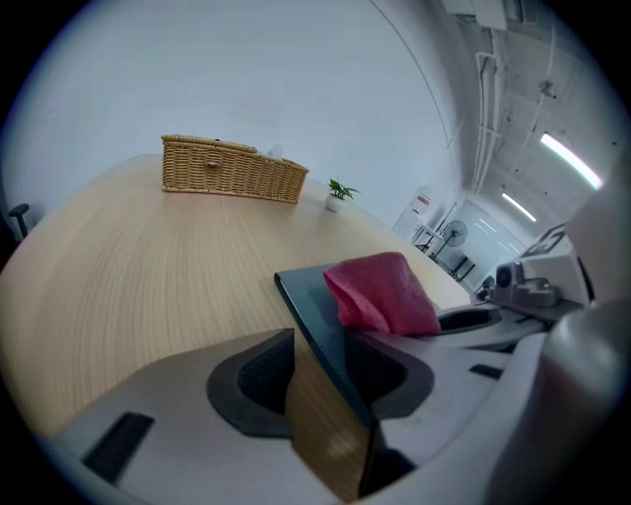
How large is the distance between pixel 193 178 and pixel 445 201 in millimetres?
3607

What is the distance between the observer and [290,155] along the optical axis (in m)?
0.774

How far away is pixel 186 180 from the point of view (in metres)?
0.201

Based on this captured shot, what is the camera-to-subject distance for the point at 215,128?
0.490m

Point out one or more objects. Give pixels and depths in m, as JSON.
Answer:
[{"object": "cloth", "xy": [385, 295], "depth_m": 0.093}]

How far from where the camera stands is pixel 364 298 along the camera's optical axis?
0.095 metres

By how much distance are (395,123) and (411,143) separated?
359 mm

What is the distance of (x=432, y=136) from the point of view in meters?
1.234

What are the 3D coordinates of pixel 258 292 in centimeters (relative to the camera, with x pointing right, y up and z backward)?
(-5.5, -3.8, -13.2)

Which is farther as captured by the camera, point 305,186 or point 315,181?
point 315,181

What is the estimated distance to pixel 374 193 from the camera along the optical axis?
4.369 ft

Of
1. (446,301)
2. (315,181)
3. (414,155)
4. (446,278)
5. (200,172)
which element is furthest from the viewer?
(414,155)

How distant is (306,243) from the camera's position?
0.775 ft

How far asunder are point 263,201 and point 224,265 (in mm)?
214

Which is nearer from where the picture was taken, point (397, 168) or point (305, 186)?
point (305, 186)

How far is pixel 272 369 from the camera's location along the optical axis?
6.6cm

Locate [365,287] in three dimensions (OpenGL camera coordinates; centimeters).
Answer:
(3.3, -2.4, -9.8)

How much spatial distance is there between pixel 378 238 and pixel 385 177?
1183mm
